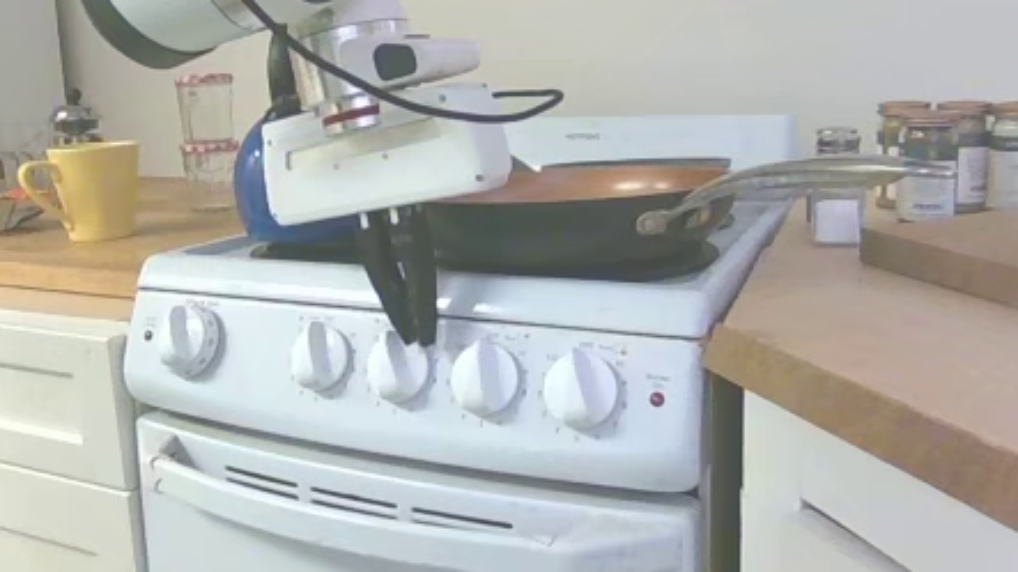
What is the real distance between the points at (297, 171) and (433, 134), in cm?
12.6
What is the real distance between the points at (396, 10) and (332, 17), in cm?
4.8
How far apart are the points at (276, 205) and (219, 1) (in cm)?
19.3
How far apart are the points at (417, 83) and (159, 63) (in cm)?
16.9
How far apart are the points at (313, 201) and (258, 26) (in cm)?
15.2
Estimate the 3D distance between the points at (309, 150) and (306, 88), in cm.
5.9
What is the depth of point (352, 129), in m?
0.632
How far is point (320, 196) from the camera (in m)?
0.658
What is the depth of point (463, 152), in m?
0.581
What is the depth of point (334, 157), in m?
0.649
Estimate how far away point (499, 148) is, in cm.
58.7
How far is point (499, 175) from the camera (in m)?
0.587
